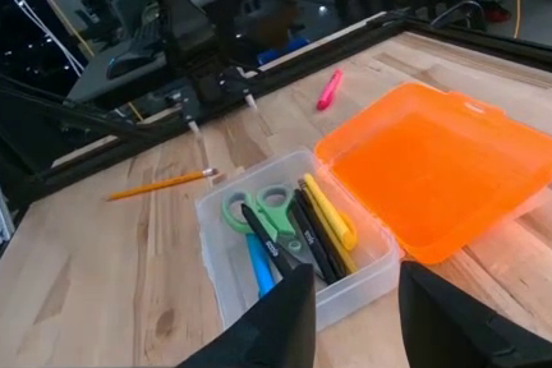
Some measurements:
Input: Identify whether the scissors at (272, 212) is left or right of the gripper in the image.
Output: left
Input: Current distance from fingertips to the lid at (440, 164) (mm)? No need to be exact. Just the number.
Output: 302
Input: Forward distance along the gripper's axis, fingertips to the yellow pen at (346, 234) (mm)? No need to be exact. Just the number.
Output: 216
Input: If the hand keeps moving straight where it points, how far until the fingertips are level with the blue pen at (263, 275) (mm)? No need to be exact. Just the number.
Output: 197
Input: What forward distance along the tool axis separates the fingertips from the scissors at (272, 212) (mm)? No need to be exact. Just the number.
Output: 272
